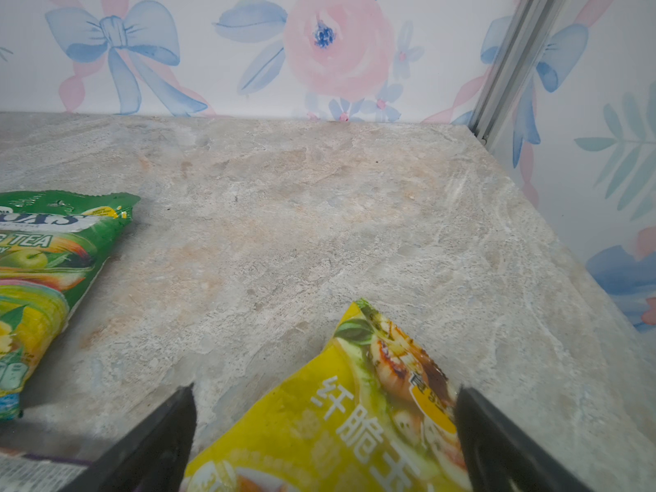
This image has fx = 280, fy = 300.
<question>Looking at this photo, would you say the yellow packet located at (338, 429) is nearer to the camera than the point at (334, 18)?</question>
<answer>yes</answer>
<question>Depth of the green packet located at (18, 263) from the viewer in cm?</question>
<answer>approx. 17.0 cm</answer>
<question>Need to know the nearer one: the point at (420, 427) or the point at (371, 222).</question>
<answer>the point at (420, 427)</answer>
<question>How far is the point at (158, 171) beyond the point at (547, 340) as seen from the camera in cm?</question>
<answer>approx. 9.2 cm</answer>
